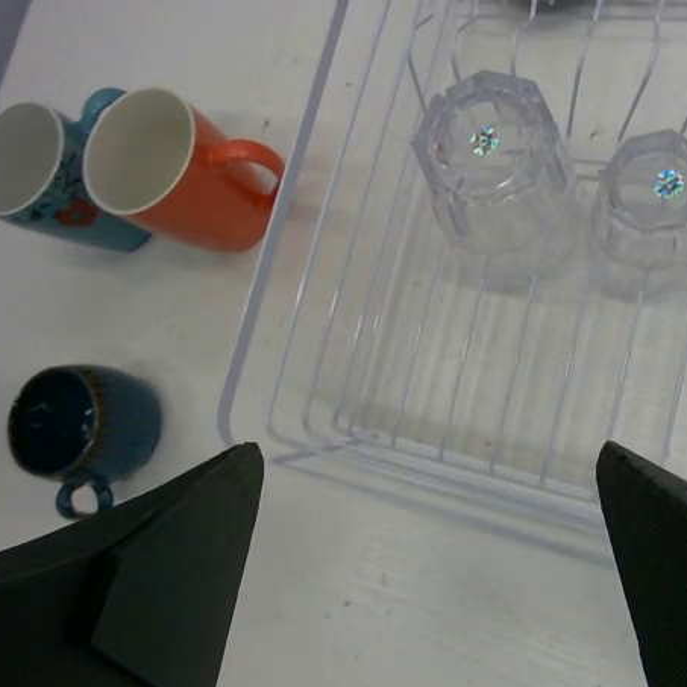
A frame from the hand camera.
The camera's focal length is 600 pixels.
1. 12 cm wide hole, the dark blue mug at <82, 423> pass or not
yep
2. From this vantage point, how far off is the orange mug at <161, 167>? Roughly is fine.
39 cm
